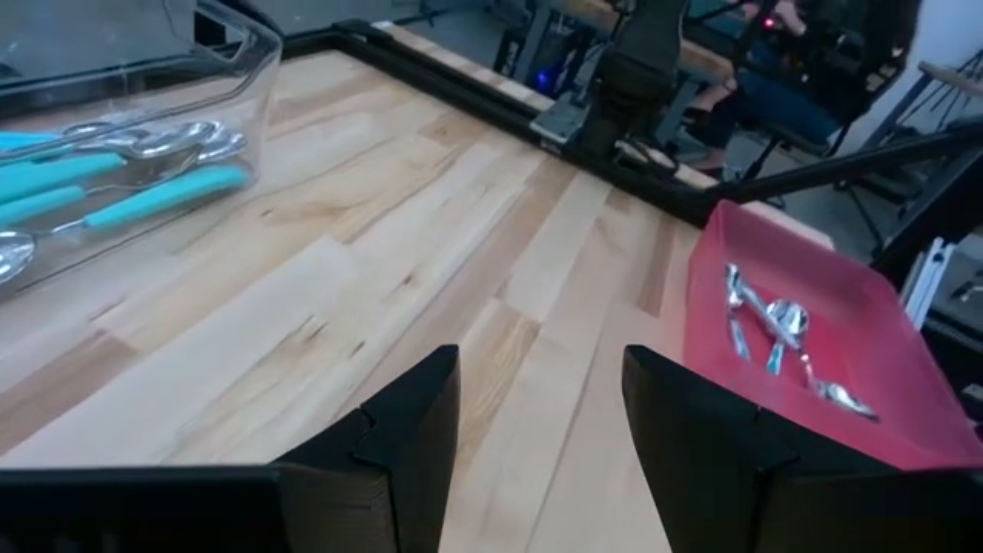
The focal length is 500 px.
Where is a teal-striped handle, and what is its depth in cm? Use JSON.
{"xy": [220, 177], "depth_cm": 35.9}
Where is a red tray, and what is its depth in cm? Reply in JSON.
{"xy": [865, 344], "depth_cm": 49.4}
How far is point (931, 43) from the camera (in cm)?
376.9
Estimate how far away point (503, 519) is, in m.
0.255
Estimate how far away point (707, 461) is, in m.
0.072
